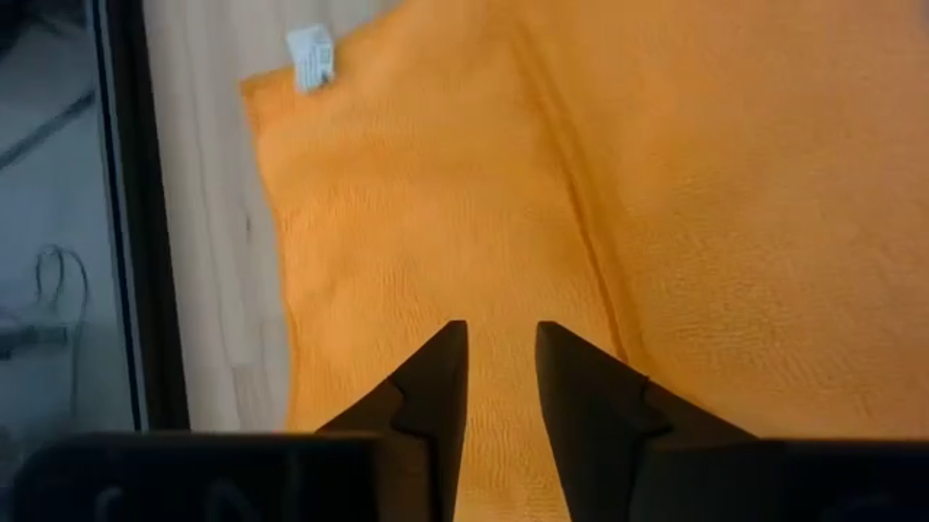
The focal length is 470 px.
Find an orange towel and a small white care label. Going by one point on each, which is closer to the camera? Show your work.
Orange towel: at (627, 167), depth ≈ 13.7 cm
Small white care label: at (311, 44), depth ≈ 19.2 cm
Comparison: 13.7 < 19.2
Closer: orange towel
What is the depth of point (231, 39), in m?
0.225
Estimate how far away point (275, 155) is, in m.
0.208
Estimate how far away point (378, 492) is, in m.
0.037
